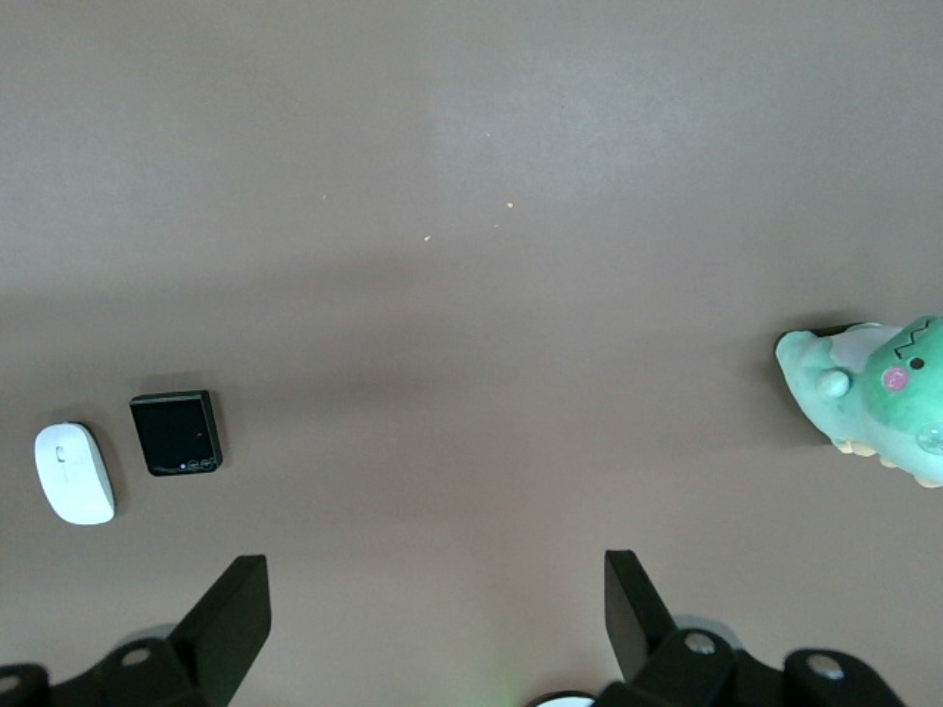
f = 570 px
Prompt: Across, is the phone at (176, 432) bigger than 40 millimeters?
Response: yes

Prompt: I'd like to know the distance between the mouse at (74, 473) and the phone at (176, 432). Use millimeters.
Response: They're about 109 millimeters apart.

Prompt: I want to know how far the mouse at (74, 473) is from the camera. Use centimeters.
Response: It's about 55.1 centimeters away.

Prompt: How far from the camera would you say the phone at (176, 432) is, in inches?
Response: Approximately 21.7 inches.

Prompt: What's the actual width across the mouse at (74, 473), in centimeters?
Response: Best guess: 6.2 centimeters.

